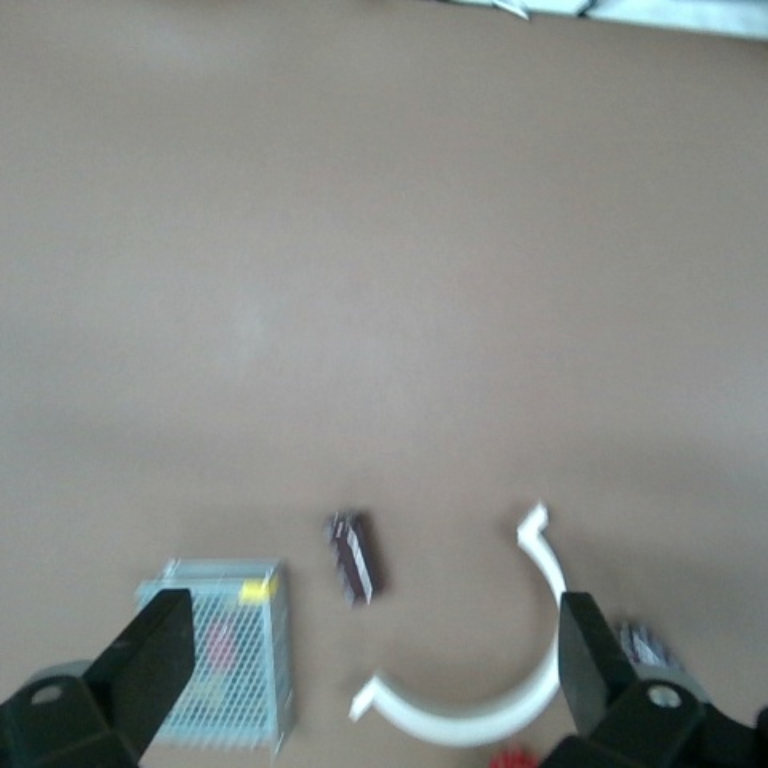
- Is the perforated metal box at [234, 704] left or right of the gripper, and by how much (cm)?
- 11.9 centimeters to the left
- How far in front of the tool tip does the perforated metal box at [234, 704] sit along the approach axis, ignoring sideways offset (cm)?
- 26.0 centimeters
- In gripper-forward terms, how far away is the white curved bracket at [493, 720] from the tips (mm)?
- 248 millimeters
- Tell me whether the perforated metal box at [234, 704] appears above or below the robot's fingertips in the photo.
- below
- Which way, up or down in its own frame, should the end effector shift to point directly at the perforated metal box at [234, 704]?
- down
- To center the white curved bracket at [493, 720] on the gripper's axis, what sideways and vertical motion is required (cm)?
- 6.5 centimeters to the right / 18.9 centimeters down
